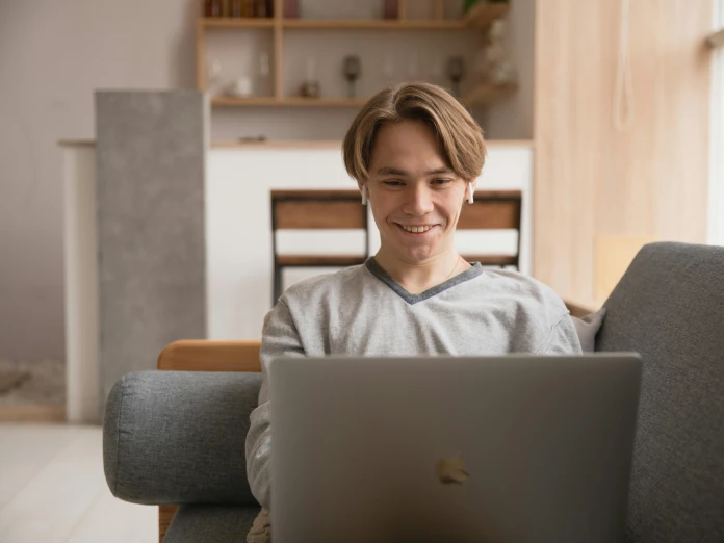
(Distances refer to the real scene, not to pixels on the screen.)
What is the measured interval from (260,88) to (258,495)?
4655 millimetres

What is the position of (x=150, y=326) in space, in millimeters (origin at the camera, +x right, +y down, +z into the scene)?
(-909, 234, 3542)

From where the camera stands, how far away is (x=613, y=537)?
0.88 meters

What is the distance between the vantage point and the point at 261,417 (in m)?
1.18

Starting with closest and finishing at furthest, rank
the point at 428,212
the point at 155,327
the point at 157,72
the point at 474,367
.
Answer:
the point at 474,367, the point at 428,212, the point at 155,327, the point at 157,72

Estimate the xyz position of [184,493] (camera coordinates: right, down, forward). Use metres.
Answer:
(-0.30, 0.38, 1.42)

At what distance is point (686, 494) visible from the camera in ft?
3.54

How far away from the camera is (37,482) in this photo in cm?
282

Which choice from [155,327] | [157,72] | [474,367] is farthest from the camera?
[157,72]

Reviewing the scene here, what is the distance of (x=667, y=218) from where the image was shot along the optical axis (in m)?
3.78

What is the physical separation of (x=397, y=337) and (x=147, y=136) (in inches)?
97.6

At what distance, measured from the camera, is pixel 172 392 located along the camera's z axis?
1.44 m

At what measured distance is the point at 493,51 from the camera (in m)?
4.44

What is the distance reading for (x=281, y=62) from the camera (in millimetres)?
5356

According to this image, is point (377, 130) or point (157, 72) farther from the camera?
point (157, 72)

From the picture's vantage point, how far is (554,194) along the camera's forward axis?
3771 mm

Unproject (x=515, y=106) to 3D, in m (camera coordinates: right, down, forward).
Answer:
(0.79, -0.85, 4.26)

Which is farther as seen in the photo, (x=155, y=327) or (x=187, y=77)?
(x=187, y=77)

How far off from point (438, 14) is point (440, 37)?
0.52 feet

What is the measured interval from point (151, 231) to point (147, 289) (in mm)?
250

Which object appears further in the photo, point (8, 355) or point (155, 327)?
point (8, 355)

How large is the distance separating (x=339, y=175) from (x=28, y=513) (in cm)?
187

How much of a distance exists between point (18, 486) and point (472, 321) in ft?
6.83
